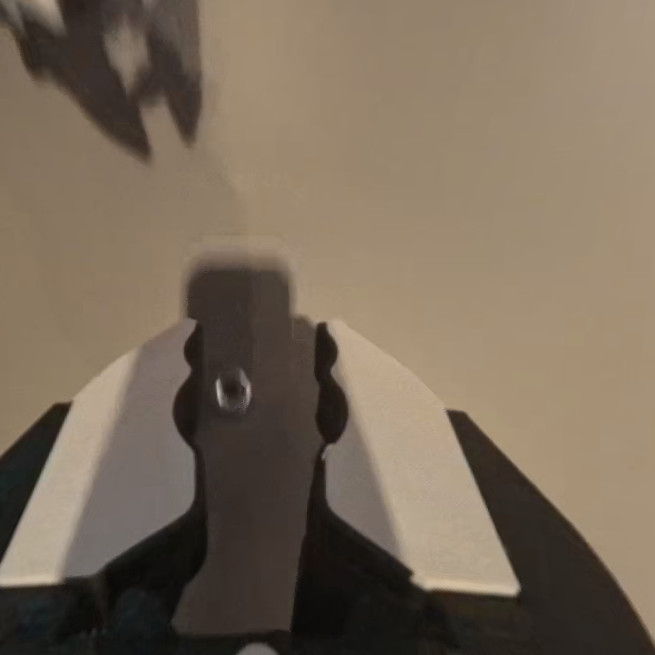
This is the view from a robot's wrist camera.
From the lens, point [190, 240] is about 21.3 cm away.
Of point [170, 220] and point [93, 441], the one with the larger depth is point [170, 220].
From where the picture was taken, point [591, 411] is about 21.6 cm away.
The direct distance between point [475, 29] and point [190, 240] works out to 17.0 cm.
The z-distance from the camera to point [12, 192] is 20.9 cm.
As far as I can tell, point [475, 29] is 24.3 cm from the camera.
In this image, the depth of point [283, 15] is roughly 23.6 cm.
